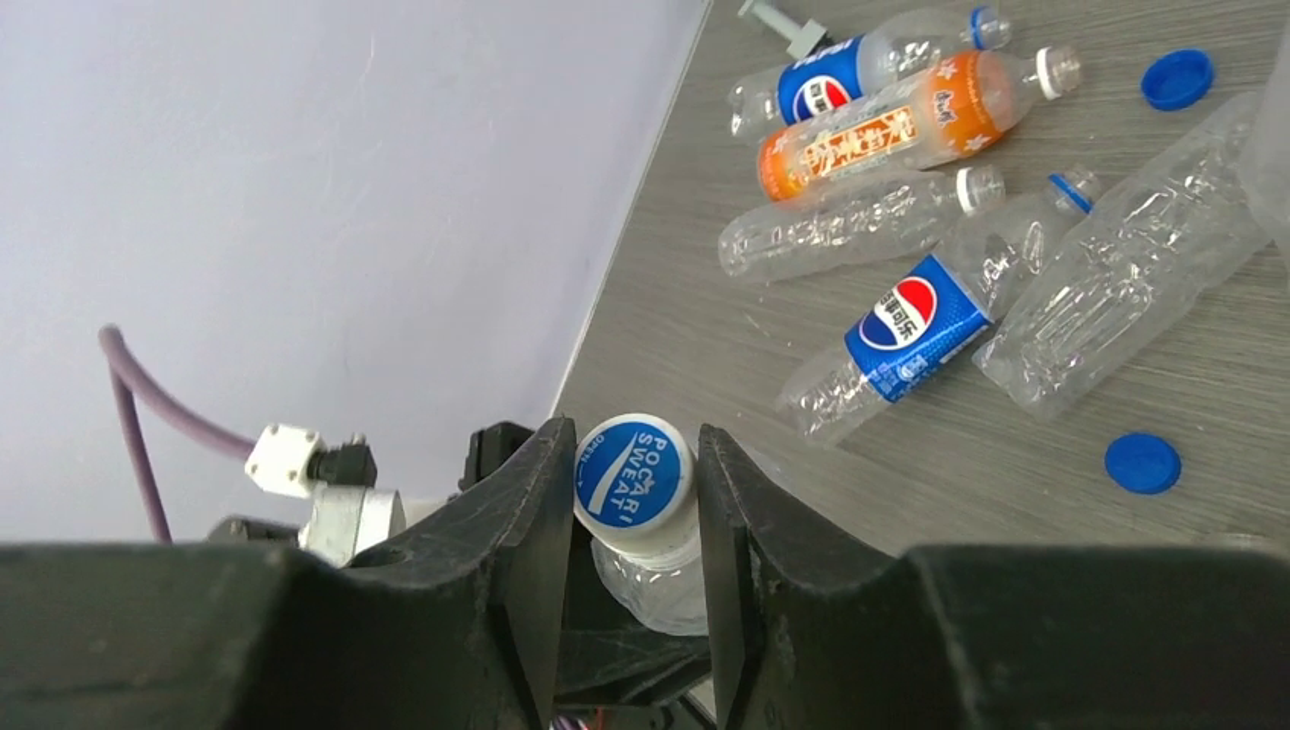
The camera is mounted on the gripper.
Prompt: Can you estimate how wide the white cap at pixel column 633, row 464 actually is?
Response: 1.0 inches

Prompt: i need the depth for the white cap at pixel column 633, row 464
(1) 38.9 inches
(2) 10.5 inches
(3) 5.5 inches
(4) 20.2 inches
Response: 3

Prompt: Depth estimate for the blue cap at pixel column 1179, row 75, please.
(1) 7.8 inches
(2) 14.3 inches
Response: 2

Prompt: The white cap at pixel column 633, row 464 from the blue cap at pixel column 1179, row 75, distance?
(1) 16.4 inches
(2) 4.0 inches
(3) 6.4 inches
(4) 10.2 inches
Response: 1

